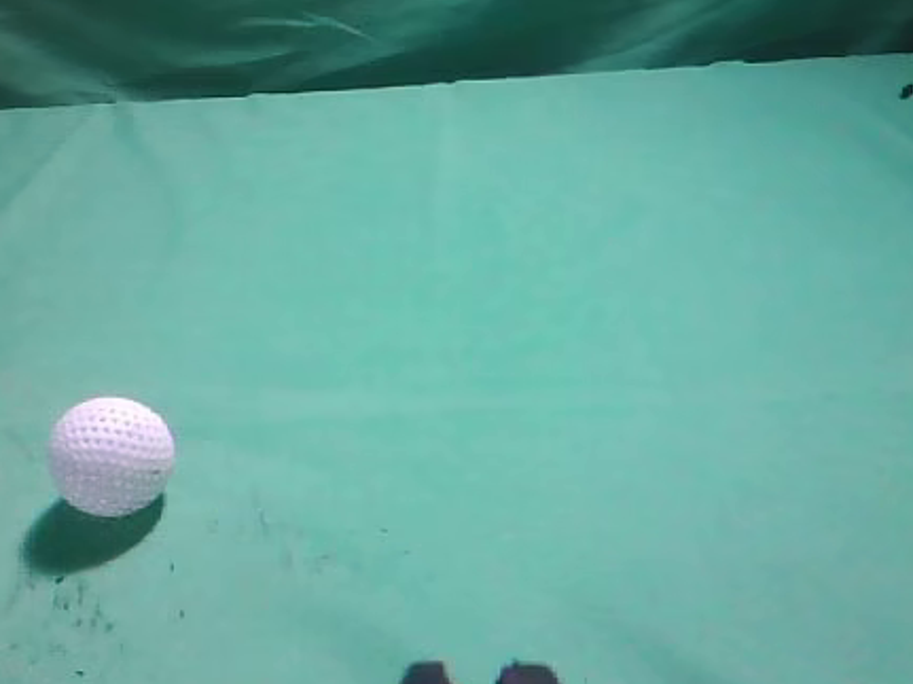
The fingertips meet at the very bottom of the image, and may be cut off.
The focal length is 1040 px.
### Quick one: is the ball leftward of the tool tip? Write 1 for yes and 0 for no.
1

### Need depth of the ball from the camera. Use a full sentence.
Measured from the camera, the ball is 33.6 centimeters away.

